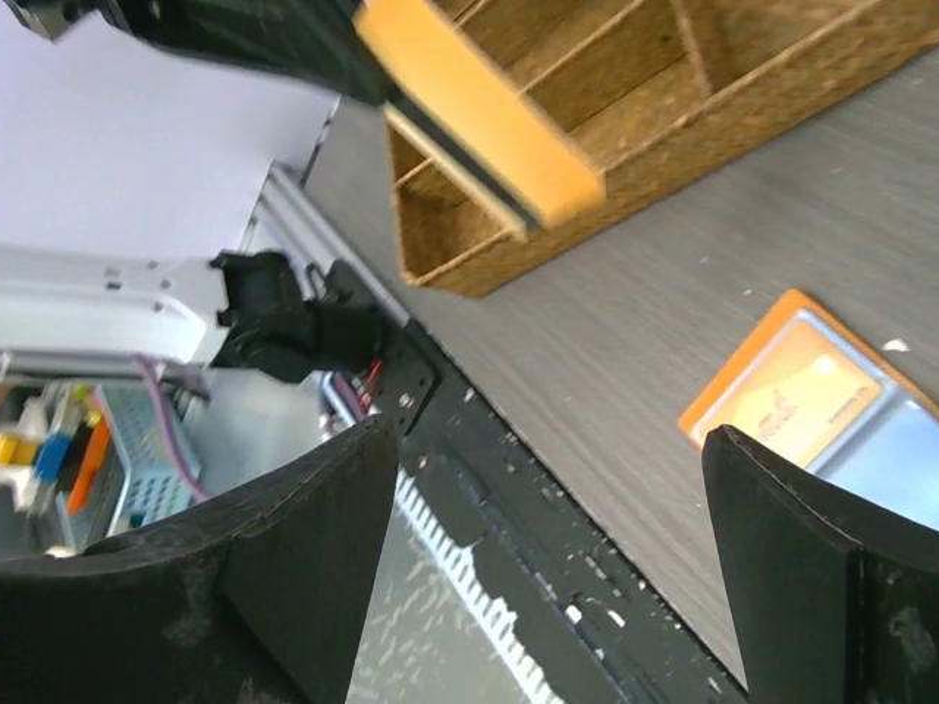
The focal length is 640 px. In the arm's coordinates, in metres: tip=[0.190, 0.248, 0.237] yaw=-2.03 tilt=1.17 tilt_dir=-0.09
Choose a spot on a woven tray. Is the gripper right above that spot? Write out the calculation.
Woven tray: at (674, 79)
Spot straight below the gripper: (835, 440)
Gap right in the image ≈ -0.085 m
Gap up in the image ≈ 0.227 m
Image right, in the arm's axes = (cos(yaw), sin(yaw)) = (cos(-2.03), sin(-2.03)) = (-0.443, -0.896)
Image up, in the arm's axes = (-sin(yaw), cos(yaw)) = (0.896, -0.443)
Move = gap right · image right + gap up · image up = -0.085 · (-0.443, -0.896) + 0.227 · (0.896, -0.443) = (0.241, -0.024) m
New position = tip + move = (0.190, 0.248) + (0.241, -0.024) = (0.431, 0.224) m
Length of the move = √(0.241² + (-0.024)²) = 0.242 m
Lined up (within 0.02 m)? 0.242 ≥ 0.02, so no
